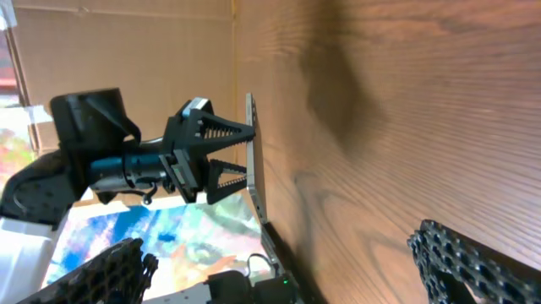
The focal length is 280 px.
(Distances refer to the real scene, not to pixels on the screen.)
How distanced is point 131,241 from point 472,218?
0.22 meters

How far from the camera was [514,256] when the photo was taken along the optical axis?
17.4 centimetres

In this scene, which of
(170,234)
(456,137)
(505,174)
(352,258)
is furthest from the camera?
(170,234)

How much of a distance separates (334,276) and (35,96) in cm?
88.9

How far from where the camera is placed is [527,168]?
0.536ft

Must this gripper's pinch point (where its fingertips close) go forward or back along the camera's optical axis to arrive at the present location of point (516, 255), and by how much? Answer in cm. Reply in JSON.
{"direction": "forward", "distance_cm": 7.8}

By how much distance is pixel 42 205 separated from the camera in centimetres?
29.1

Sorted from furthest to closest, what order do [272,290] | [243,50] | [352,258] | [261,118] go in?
[243,50] → [261,118] → [272,290] → [352,258]

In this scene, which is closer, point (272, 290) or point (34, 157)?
point (272, 290)

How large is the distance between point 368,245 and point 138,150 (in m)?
0.29

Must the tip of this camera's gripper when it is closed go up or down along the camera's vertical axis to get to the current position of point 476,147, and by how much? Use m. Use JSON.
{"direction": "up", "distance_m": 0.037}

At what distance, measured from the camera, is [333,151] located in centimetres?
37.0

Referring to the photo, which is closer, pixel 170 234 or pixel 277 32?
pixel 277 32

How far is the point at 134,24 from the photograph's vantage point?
0.77m

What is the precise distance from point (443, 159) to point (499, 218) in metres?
0.05

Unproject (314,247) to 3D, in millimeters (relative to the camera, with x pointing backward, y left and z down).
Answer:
(-452, -76, 159)

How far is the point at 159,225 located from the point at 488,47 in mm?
1056

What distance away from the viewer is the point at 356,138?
0.32 metres

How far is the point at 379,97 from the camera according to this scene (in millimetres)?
276

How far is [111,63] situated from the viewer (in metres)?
0.78

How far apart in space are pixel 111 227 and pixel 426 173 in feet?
3.40

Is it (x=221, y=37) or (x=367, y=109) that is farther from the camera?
(x=221, y=37)

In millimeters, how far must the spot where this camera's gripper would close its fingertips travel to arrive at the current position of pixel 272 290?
447

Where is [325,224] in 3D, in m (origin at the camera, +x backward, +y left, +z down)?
(-0.410, -0.085, 0.110)

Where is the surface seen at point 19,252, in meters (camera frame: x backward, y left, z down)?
(-0.298, 0.272, 0.112)

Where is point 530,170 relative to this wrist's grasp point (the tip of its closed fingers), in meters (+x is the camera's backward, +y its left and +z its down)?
(-0.068, -0.157, -0.023)

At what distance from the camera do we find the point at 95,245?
0.96 m
